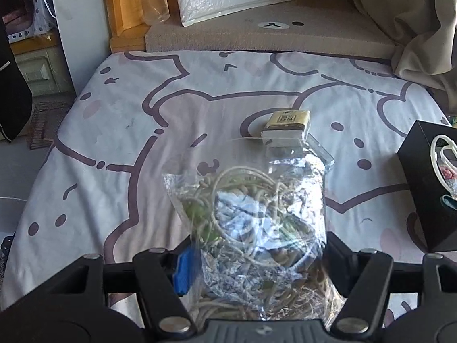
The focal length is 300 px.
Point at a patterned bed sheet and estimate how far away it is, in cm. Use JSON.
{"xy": [99, 196], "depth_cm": 33.7}
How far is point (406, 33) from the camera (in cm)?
64.9
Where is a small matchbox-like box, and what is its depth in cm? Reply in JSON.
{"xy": [287, 128], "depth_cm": 37.6}
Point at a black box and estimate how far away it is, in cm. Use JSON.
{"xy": [441, 232], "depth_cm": 30.7}
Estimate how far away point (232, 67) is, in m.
0.54
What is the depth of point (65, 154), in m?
0.38
